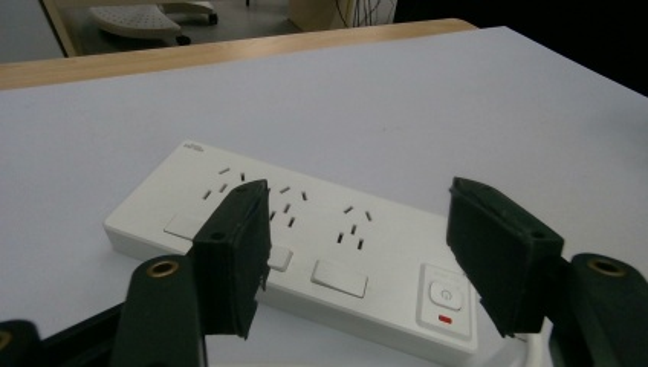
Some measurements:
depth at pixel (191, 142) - 24 centimeters.
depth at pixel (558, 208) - 28 centimeters.
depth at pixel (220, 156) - 23 centimeters.
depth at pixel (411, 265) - 19 centimeters.
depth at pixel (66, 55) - 120 centimeters.
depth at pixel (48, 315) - 17 centimeters.
